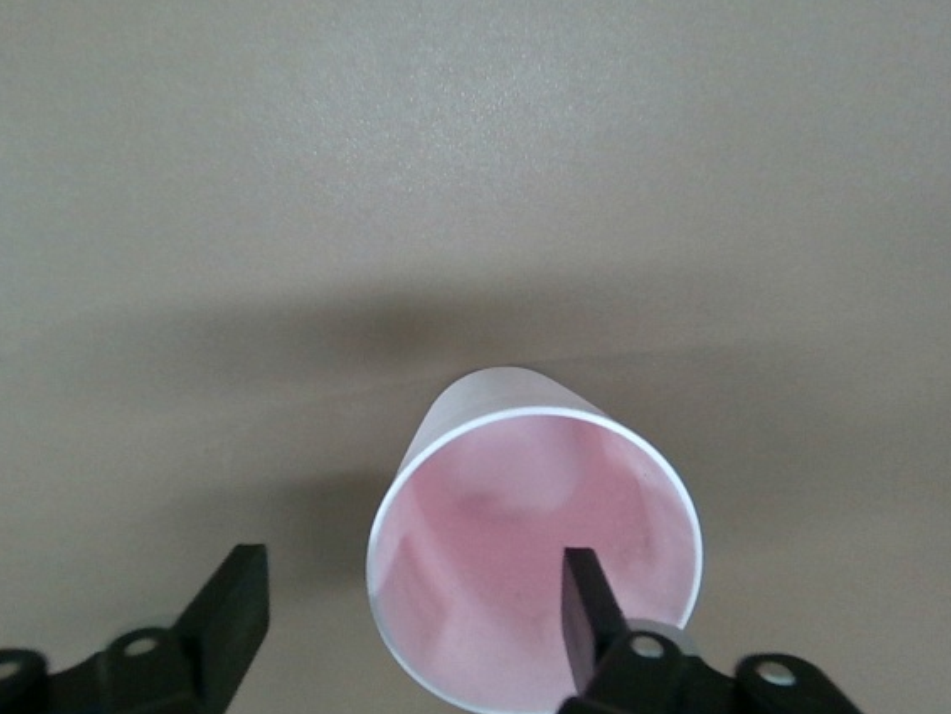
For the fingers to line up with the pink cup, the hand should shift 1.2 in right.
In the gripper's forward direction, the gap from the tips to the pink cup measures 2.3 in.
